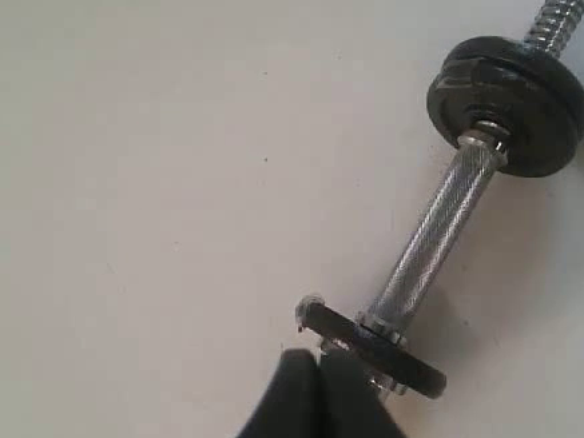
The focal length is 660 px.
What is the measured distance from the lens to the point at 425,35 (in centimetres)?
47.1

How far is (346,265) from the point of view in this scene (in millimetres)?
442

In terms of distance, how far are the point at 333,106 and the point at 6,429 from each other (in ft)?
1.076

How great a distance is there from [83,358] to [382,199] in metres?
0.240

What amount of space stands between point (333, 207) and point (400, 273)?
101 mm

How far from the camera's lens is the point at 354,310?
17.03 inches

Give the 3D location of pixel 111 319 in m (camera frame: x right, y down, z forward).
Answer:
(-0.129, 0.073, 0.477)

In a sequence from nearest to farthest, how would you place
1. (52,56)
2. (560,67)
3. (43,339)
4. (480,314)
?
(560,67), (480,314), (43,339), (52,56)

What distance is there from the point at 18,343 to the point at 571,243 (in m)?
0.391

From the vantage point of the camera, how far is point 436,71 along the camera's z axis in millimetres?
461

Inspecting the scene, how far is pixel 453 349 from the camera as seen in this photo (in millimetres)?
410

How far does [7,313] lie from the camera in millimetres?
500

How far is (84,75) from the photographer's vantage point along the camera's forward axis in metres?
0.546

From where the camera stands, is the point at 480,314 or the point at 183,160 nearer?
the point at 480,314

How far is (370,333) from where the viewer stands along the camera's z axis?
34.8 cm

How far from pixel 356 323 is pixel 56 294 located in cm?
25.3

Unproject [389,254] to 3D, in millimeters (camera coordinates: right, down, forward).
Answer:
(65, 24, 435)

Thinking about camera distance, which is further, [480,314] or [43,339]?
[43,339]

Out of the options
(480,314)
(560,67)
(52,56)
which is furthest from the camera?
(52,56)

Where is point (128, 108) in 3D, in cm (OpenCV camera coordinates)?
(-12.9, -8.7, 52.5)

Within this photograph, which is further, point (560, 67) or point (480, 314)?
point (480, 314)

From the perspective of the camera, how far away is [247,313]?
0.452 metres

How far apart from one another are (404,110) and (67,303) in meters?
0.282
